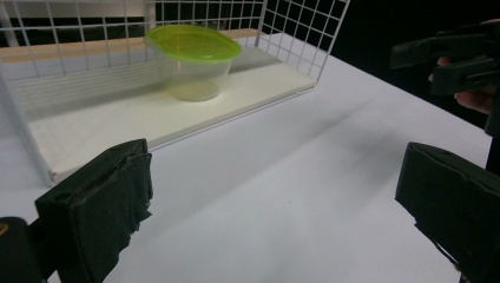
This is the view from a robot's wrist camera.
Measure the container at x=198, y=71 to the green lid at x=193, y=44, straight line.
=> 5.6 cm.
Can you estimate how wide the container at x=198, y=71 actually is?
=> 9.4 cm.
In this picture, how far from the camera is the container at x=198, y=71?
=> 28.4 cm.
